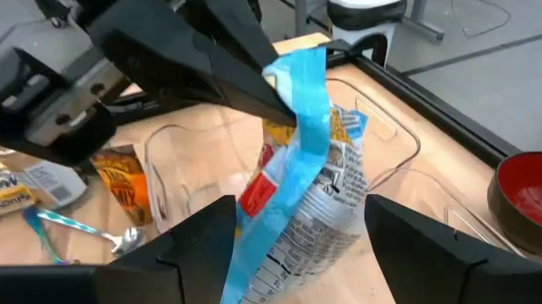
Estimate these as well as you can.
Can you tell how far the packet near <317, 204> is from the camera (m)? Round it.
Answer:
0.11 m.
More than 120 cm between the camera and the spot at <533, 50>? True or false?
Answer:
True.
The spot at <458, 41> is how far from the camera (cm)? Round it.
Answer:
250 cm.
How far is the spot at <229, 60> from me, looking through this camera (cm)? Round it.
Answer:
11 cm.
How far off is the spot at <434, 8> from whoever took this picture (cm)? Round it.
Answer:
305 cm.
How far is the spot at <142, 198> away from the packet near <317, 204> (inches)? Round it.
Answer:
11 in.
